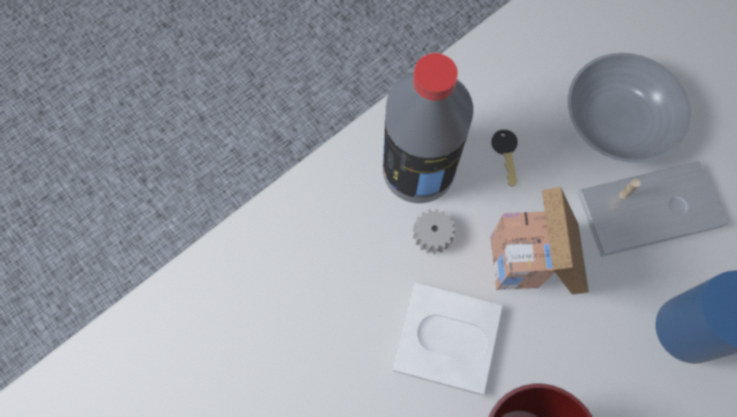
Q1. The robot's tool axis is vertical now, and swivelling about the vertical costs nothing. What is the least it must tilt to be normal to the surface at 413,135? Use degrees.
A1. roughly 60°

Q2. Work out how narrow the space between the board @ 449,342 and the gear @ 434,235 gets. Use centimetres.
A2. roughly 3.0 cm

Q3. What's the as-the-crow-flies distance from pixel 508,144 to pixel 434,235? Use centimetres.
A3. roughly 11.9 cm

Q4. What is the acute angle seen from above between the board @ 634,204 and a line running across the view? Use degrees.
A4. roughly 14°

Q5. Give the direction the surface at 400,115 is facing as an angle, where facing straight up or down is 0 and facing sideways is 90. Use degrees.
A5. roughly 60°

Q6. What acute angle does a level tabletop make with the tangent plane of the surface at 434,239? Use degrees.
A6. roughly 0°

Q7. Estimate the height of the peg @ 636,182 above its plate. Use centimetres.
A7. roughly 3.1 cm

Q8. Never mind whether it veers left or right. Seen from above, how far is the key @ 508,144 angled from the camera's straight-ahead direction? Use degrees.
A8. roughly 16°

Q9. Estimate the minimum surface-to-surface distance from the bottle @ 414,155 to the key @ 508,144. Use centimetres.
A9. roughly 3.9 cm

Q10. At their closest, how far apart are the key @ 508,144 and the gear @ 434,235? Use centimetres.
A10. roughly 6.6 cm

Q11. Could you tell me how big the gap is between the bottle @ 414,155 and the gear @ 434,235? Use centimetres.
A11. roughly 1.2 cm

